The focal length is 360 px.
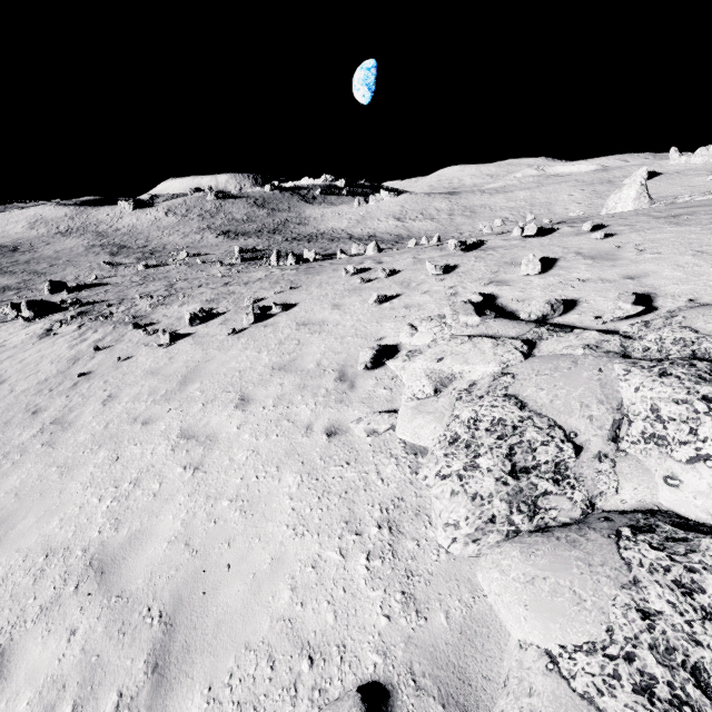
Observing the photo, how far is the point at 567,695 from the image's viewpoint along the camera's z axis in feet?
7.06

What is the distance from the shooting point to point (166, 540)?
4406mm

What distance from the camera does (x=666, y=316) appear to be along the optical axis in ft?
15.5

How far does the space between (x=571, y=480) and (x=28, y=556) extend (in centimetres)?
678

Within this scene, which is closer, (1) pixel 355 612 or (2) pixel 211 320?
(1) pixel 355 612

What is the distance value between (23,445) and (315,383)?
253 inches

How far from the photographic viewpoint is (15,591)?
4.39 metres

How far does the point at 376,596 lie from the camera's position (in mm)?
3164

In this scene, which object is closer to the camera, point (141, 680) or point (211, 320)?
point (141, 680)

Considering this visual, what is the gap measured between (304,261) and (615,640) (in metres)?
28.8

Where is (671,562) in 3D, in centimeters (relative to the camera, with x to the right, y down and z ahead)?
(220, 144, 249)

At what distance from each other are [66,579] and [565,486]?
5.78 meters

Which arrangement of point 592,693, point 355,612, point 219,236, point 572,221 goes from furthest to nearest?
1. point 219,236
2. point 572,221
3. point 355,612
4. point 592,693

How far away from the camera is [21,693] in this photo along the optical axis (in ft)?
11.1

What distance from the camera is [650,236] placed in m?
7.70

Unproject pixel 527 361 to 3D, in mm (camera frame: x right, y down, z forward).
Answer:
(2227, 65, 4613)

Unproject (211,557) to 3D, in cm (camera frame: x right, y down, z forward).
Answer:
(-162, 227, 400)

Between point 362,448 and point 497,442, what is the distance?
1754 mm

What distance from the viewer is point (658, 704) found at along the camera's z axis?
199 cm

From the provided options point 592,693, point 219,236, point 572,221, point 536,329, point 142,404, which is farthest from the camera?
point 219,236

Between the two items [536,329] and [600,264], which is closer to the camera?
[536,329]

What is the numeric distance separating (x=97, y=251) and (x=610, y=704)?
73979mm

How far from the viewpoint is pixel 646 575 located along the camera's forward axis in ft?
8.09
